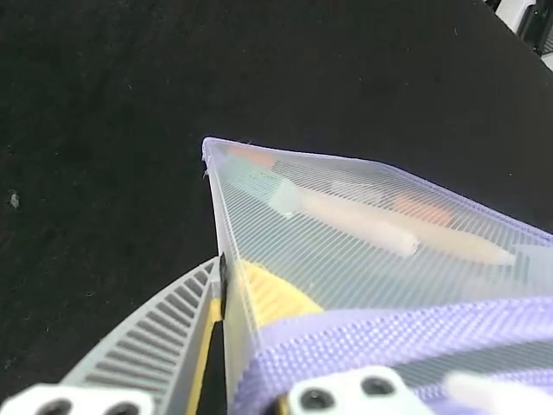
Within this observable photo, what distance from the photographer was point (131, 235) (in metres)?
0.280

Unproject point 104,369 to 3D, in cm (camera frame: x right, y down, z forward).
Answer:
(-3.7, 3.4, 8.3)

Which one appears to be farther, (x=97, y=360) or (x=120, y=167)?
(x=120, y=167)

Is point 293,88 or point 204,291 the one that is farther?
point 293,88

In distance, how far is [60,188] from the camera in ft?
0.886

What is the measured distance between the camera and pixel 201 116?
0.300 m

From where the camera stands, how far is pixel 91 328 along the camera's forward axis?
268mm

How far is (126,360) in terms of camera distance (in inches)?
3.42

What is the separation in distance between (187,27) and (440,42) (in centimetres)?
23.4

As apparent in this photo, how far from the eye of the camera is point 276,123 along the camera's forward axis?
316mm

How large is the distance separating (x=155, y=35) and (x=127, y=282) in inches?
7.15

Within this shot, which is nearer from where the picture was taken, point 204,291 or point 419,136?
point 204,291

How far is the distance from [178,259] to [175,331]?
7.60 inches

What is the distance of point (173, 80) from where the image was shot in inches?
11.58

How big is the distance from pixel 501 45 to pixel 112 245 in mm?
403

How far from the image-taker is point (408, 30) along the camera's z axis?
361 millimetres

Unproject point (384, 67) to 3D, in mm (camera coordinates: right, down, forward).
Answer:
(96, -126, 350)

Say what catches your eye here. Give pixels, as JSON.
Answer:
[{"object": "stationery", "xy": [363, 220]}, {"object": "translucent pouch", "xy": [346, 243]}, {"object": "purple zip band", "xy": [415, 332]}]
